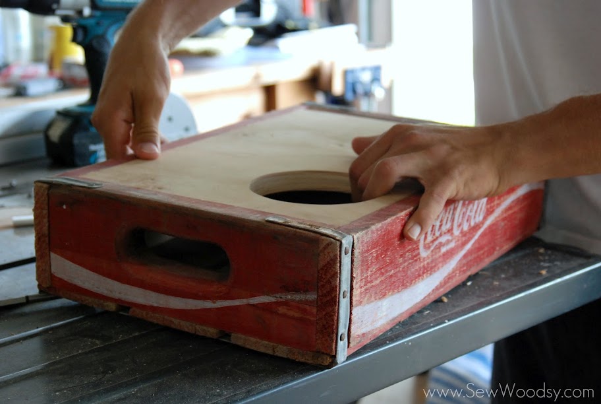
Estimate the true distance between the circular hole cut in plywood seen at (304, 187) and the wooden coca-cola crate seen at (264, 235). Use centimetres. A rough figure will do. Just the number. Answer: 21
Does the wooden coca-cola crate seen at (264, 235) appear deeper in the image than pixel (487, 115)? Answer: no
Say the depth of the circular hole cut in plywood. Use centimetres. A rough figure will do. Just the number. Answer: 116
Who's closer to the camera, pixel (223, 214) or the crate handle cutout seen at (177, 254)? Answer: pixel (223, 214)
